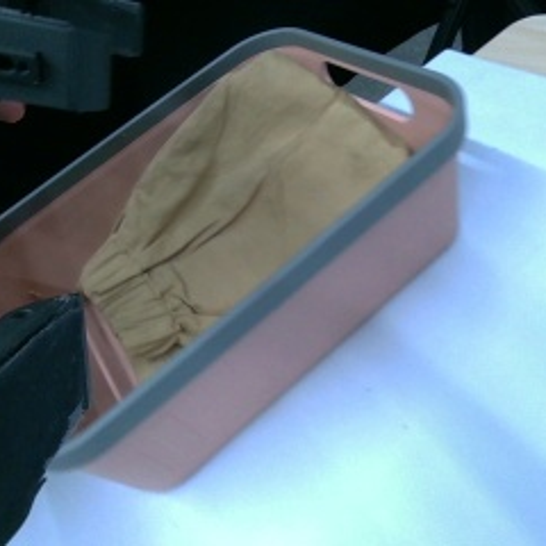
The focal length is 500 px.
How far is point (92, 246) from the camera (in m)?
0.355
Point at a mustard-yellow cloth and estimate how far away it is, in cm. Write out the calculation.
Location: (280, 151)
Opposite edges: (97, 304), (344, 93)
Span in the image = sqrt((344 - 97)^2 + (304 - 93)^2) = 325 px
True span ≈ 21.2 cm
Distance = focal length * true span / span in the image = 500 * 21.2 / 325 = 32.6 cm
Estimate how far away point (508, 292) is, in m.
0.267
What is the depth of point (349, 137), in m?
0.316
